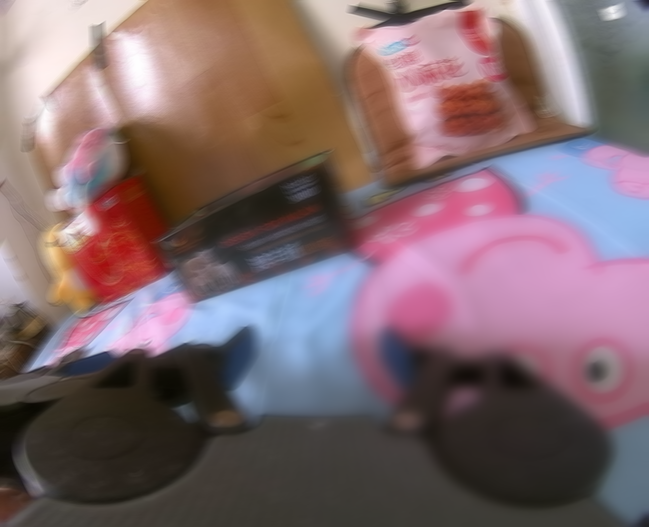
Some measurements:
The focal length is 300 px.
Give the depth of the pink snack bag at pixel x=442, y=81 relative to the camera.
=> 304 mm
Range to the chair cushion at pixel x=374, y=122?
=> 433 mm
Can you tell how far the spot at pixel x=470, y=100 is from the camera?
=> 305 mm
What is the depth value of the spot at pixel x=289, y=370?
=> 169 mm
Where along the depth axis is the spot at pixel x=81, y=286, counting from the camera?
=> 569 mm
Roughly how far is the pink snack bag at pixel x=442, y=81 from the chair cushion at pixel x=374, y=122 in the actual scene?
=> 146 mm
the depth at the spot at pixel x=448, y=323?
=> 148 mm
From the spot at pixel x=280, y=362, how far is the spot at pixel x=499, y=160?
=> 338 mm
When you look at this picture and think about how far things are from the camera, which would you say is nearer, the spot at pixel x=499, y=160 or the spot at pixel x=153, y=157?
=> the spot at pixel x=499, y=160
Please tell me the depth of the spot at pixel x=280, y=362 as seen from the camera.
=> 179 mm
